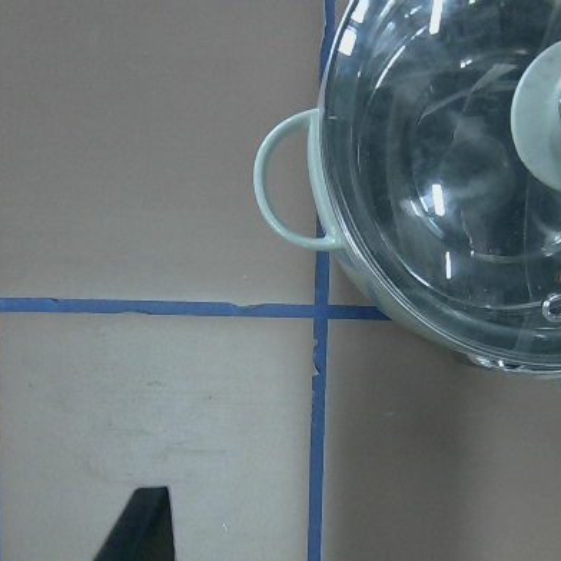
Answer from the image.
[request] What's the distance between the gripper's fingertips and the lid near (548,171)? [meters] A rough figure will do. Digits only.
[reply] 0.20
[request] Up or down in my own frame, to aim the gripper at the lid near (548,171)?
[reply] up
